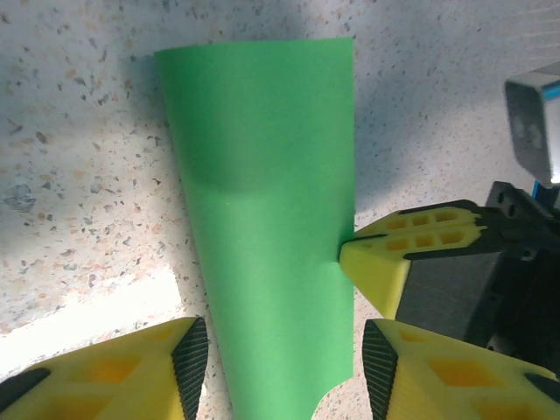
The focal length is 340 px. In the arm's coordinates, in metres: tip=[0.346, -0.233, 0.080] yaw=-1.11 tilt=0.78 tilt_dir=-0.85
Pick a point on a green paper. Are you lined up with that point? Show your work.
Green paper: pixel (261, 111)
Spot straight below the gripper: (170, 256)
Offset right in the image ≈ 0.024 m
Offset up in the image ≈ 0.058 m
Image right, in the arm's axes = (cos(yaw), sin(yaw)) = (cos(-1.11), sin(-1.11)) = (0.445, -0.896)
Image up, in the arm's axes = (-sin(yaw), cos(yaw)) = (0.896, 0.445)
Move = offset right × image right + offset up × image up = 0.024 × (0.445, -0.896) + 0.058 × (0.896, 0.445) = (0.063, 0.004) m
New position = tip + move = (0.346, -0.233) + (0.063, 0.004) = (0.409, -0.229) m
Distance to move = √(0.063² + 0.004²) = 0.063 m
Lined up (within 0.02 m)? 0.063 ≥ 0.02, so no
